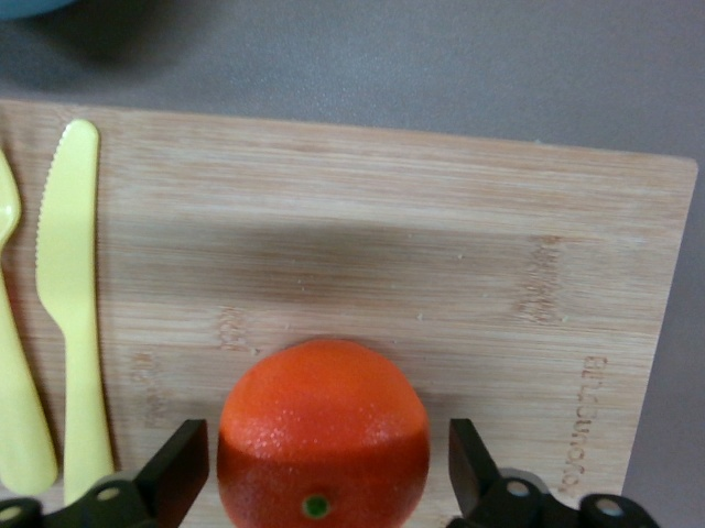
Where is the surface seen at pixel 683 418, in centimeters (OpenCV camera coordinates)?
(15.6, 7.1, 20.1)

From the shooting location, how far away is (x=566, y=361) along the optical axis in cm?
17.9

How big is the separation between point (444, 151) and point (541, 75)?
0.052m

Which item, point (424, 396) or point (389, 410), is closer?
point (389, 410)

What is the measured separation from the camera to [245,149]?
0.158 meters

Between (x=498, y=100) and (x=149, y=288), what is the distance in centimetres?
15.6

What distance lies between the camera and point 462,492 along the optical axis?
13.0 centimetres

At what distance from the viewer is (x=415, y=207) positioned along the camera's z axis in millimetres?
164

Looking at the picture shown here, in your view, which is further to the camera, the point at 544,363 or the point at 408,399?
the point at 544,363

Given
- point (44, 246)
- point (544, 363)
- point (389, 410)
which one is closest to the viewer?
point (389, 410)

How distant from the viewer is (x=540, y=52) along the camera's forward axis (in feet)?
0.545

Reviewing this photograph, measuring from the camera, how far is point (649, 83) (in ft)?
0.557

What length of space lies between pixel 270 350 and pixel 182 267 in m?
0.047

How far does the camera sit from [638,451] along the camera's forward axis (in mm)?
204

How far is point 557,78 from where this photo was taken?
0.552 ft

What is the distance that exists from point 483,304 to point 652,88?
0.362ft

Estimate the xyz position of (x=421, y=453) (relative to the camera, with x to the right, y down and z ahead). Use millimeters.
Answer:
(21, 61, 139)

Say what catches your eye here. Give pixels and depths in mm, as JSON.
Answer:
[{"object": "yellow plastic knife", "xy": [69, 275], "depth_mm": 161}, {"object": "wooden cutting board", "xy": [442, 254], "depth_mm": 168}, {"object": "orange", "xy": [323, 440], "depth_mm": 125}]
